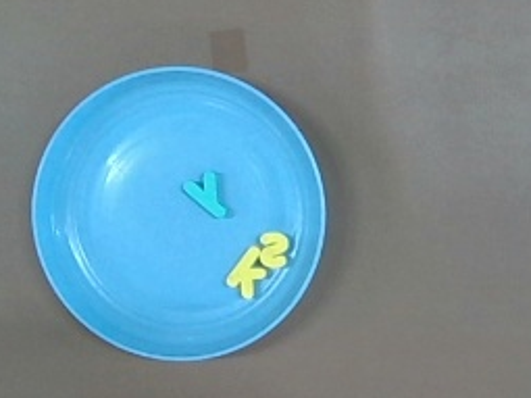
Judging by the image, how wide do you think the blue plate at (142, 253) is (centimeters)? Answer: 19.7cm or so.
